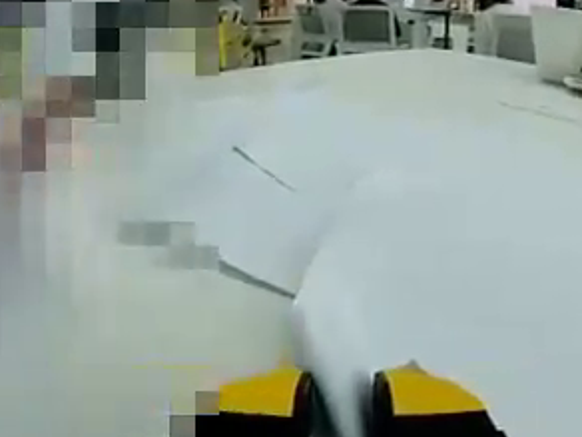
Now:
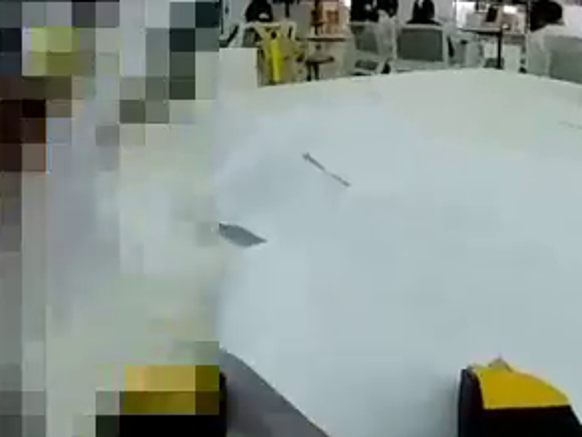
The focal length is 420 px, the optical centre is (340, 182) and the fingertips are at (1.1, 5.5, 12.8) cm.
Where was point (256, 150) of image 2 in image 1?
[189, 145]
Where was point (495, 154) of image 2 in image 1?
[437, 142]
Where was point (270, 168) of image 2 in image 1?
[202, 164]
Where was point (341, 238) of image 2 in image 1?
[273, 238]
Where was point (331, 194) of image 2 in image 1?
[265, 188]
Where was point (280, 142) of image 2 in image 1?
[214, 136]
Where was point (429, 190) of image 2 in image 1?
[367, 183]
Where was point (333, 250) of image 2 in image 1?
[264, 251]
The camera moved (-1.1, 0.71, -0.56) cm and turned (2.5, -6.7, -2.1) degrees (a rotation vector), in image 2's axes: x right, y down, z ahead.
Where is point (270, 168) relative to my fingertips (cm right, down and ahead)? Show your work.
In image 1: (202, 164)
Lens distortion: too large to triangulate
Depth by eye ≈ 30.5 cm
Right of the camera = (x − centre x) × depth ÷ focal length = (270 − 340) × 30.5 ÷ 420 = -5.1 cm
Down from the camera = (y − centre y) × depth ÷ focal length = (168 − 182) × 30.5 ÷ 420 = -1.0 cm
From the fingertips = (right, down, depth) − fingertips = (-5.1, -1.0, 30.5) − (1.1, 5.5, 12.8) = (-6.2, -6.5, 17.7) cm
Between the fingers? no
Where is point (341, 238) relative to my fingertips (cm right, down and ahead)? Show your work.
In image 1: (273, 238)
Lens distortion: too large to triangulate
Depth by eye ≈ 20.8 cm
Right of the camera = (x − centre x) × depth ÷ focal length = (341 − 340) × 20.8 ÷ 420 = 0.0 cm
Down from the camera = (y − centre y) × depth ÷ focal length = (238 − 182) × 20.8 ÷ 420 = 2.8 cm
From the fingertips = (right, down, depth) − fingertips = (0.0, 2.8, 20.8) − (1.1, 5.5, 12.8) = (-1.1, -2.7, 8.0) cm
Between the fingers? no
